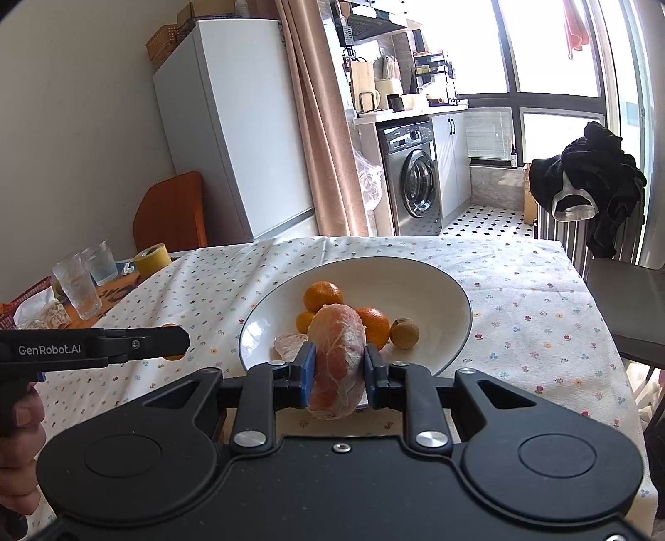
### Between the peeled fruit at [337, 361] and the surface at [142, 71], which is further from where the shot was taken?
the surface at [142, 71]

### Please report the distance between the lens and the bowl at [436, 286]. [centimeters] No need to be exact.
Looks like 29cm.

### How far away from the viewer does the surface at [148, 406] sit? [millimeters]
Approximately 66mm.

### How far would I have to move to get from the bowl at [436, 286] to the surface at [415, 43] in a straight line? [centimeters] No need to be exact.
Best guess: 292cm.

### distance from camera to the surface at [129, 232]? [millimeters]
1192mm from the camera.

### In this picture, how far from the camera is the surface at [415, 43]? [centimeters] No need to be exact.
It's 220cm away.

